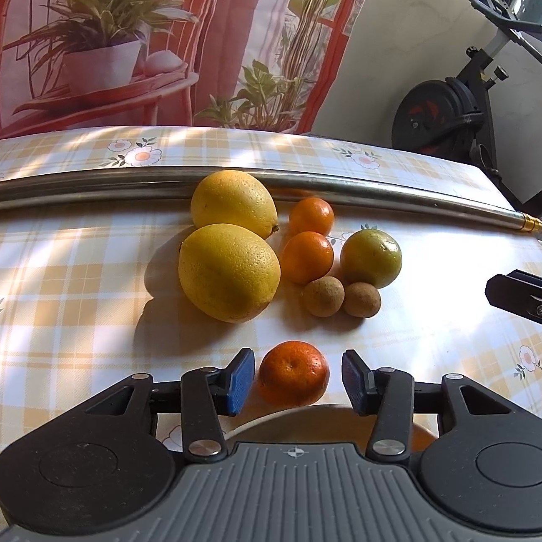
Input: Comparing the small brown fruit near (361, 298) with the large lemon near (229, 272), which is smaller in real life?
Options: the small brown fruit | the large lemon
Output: the small brown fruit
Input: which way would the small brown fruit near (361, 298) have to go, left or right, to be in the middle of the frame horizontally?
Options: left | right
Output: left
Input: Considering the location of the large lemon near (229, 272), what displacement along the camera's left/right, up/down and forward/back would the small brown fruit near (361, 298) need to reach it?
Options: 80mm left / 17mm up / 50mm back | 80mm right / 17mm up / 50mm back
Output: 80mm left / 17mm up / 50mm back
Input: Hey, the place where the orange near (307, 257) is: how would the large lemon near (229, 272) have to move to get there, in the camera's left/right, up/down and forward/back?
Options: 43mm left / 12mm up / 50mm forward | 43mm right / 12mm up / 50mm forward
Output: 43mm right / 12mm up / 50mm forward
